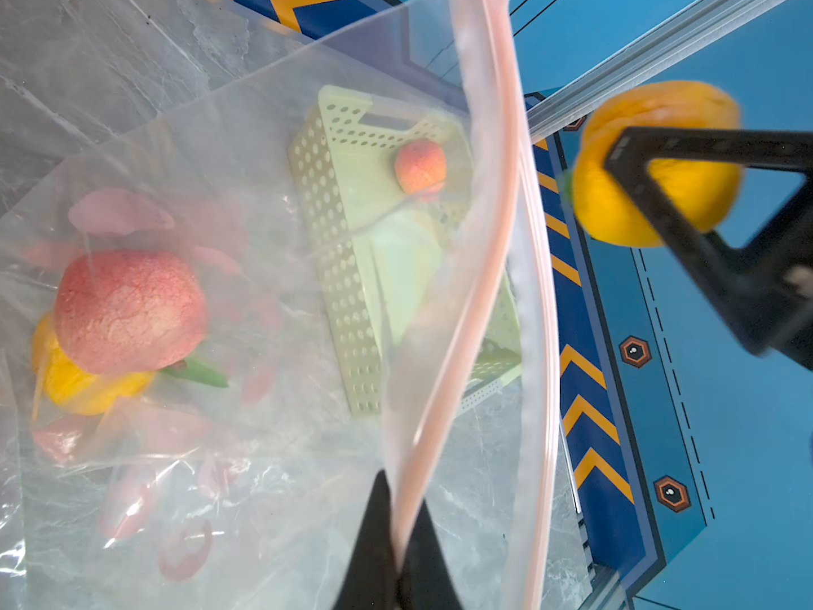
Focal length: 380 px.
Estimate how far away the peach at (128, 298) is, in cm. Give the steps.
True size ≈ 6.2 cm
Endpoints: (125, 250), (133, 371)
Size in the image = sqrt((133 - 125)^2 + (371 - 250)^2) = 121 px
Distance from the camera = focal length * true size / size in the image = 380 * 6.2 / 121 = 19.5 cm
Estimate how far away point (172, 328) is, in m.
0.207
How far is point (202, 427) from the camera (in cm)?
28.5
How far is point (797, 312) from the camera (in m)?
0.116
